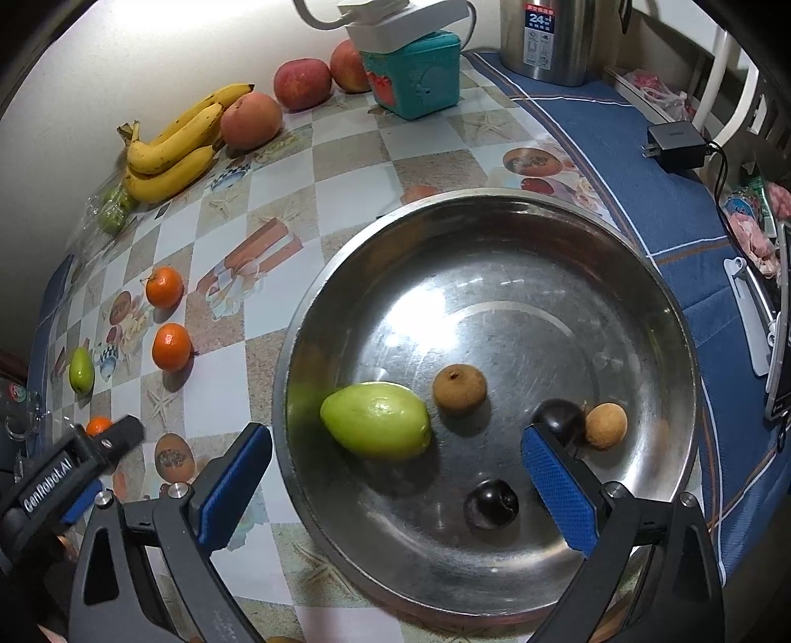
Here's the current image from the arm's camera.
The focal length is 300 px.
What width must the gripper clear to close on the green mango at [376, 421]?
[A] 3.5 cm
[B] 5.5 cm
A
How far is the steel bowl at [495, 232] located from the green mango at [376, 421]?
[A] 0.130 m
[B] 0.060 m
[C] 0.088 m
A
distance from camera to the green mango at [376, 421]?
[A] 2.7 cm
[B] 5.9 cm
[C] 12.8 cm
C
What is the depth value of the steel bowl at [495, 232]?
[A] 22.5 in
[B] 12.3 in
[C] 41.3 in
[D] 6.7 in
D
